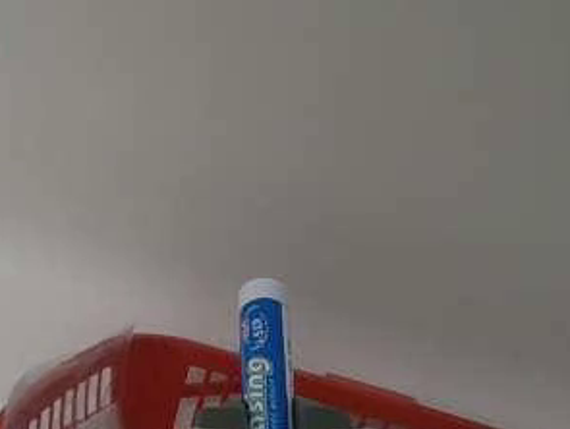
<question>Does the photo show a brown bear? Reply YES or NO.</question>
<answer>NO</answer>
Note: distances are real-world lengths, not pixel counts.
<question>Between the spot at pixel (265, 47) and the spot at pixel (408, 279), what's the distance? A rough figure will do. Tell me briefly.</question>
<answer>roughly 13 centimetres</answer>
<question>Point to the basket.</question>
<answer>(109, 389)</answer>
